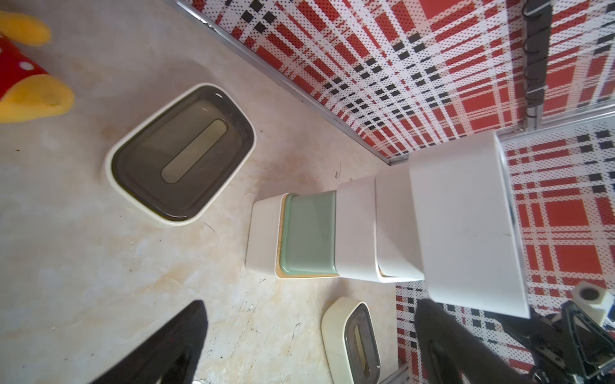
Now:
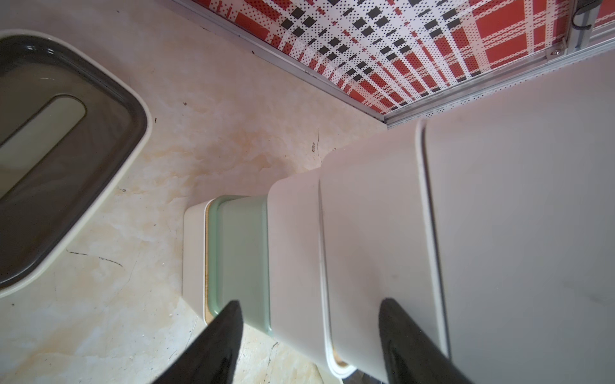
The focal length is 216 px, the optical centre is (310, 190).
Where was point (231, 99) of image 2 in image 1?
[287, 132]
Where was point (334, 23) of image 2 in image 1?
[362, 89]
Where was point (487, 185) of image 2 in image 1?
[449, 177]
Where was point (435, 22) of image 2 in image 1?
[433, 98]
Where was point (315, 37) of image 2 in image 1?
[346, 96]
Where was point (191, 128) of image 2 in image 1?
[262, 148]
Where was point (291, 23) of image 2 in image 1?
[331, 85]
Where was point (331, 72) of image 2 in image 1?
[352, 121]
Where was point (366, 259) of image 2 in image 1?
[399, 212]
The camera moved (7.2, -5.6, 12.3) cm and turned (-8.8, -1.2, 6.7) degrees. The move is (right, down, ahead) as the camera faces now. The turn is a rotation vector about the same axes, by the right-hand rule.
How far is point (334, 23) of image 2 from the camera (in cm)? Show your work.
In image 1: (362, 89)
Lens distortion: small, but non-square pixels can throw off triangulation
Depth ≈ 44.4 cm
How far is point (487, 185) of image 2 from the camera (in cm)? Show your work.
In image 1: (449, 177)
Lens distortion: small
Corrected for the turn = (449, 177) rotated by (8.8, 1.2, -6.7) degrees = (455, 125)
Parallax in y = 125 − 185 = -60 px
Pixels from centre = 125 − 190 = -65 px
Depth = (focal length × move down − pixels from centre × move ahead) ÷ parallax = (216 × (-5.6) − (-65) × 12.3) ÷ (-60) = (-1209.6 − (-799.5)) ÷ (-60) = -410.1 ÷ (-60) = 6.8 cm
